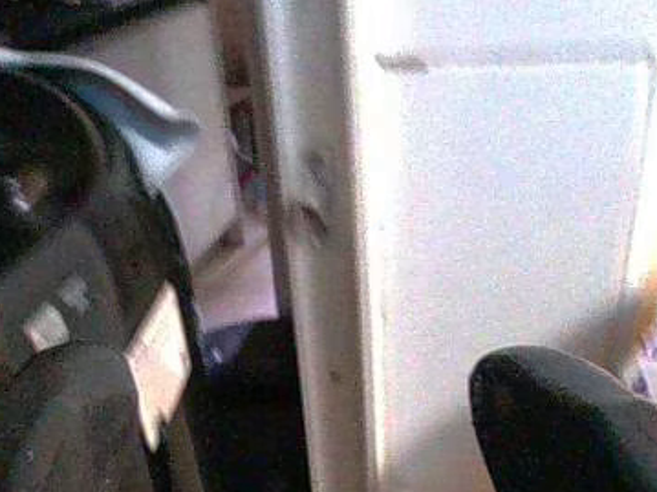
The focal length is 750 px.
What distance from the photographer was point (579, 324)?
1.371ft

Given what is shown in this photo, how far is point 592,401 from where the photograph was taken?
0.262ft

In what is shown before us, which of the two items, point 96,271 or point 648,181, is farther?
point 648,181

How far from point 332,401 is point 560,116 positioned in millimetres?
225

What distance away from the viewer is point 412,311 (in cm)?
44.5

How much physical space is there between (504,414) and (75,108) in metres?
0.274

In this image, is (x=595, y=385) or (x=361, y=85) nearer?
(x=595, y=385)

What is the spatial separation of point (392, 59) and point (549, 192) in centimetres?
10.2

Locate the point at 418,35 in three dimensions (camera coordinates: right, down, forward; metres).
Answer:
(0.041, -0.098, 0.363)

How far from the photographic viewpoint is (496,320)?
1.417 feet

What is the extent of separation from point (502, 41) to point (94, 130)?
0.187m

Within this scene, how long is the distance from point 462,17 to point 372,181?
0.312 ft

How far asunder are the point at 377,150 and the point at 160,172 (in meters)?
0.116

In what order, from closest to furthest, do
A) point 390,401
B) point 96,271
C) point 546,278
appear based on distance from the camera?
point 96,271
point 546,278
point 390,401

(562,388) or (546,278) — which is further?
(546,278)

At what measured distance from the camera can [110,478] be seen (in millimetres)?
90

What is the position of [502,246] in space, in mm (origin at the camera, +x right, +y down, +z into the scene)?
(91, 1, 407)

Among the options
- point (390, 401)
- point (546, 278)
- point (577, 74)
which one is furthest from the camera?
point (390, 401)

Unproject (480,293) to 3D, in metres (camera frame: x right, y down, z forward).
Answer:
(0.084, 0.028, 0.426)

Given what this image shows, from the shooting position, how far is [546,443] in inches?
3.33

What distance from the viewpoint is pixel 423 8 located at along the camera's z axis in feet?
1.167

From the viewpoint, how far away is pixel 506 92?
36.6 cm

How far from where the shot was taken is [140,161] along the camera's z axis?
344mm
